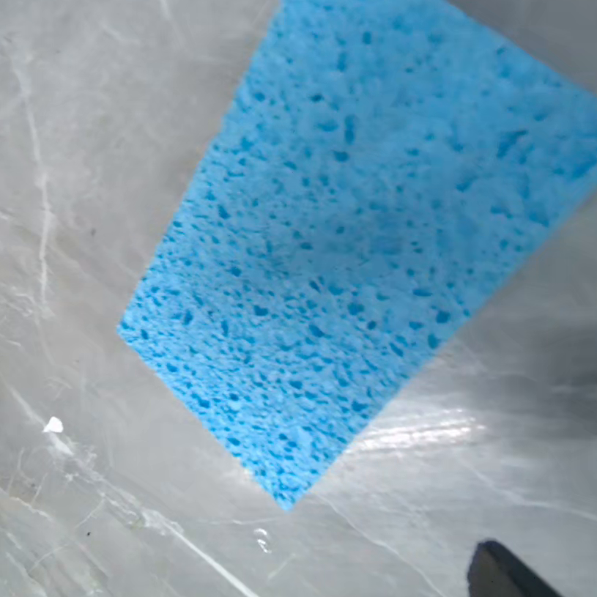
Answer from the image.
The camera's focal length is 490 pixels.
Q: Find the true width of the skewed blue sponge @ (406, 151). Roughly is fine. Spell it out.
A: eight centimetres
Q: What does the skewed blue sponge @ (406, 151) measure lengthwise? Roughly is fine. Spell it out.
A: twelve centimetres
